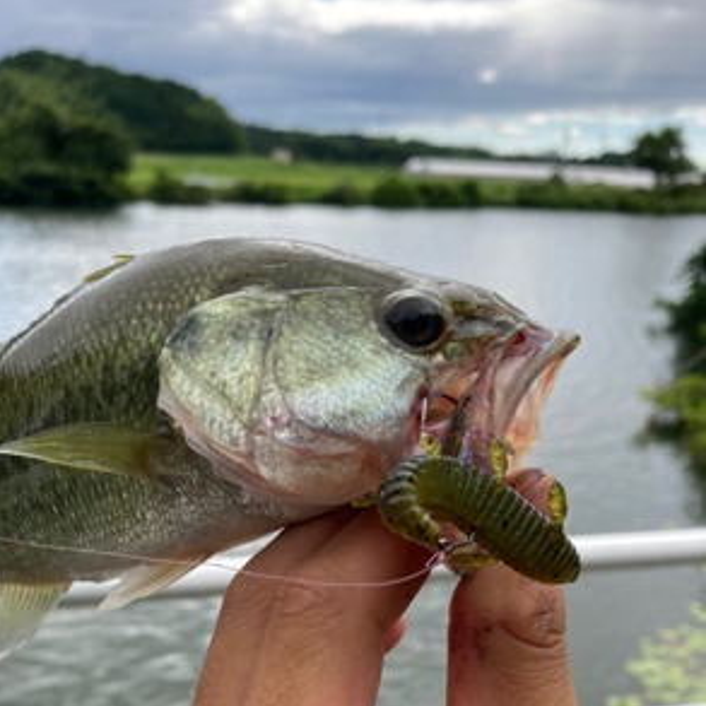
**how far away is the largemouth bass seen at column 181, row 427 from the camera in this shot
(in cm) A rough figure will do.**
It's about 32cm away.

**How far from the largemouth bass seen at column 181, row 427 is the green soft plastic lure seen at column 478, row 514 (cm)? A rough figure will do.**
Best guess: 7cm.

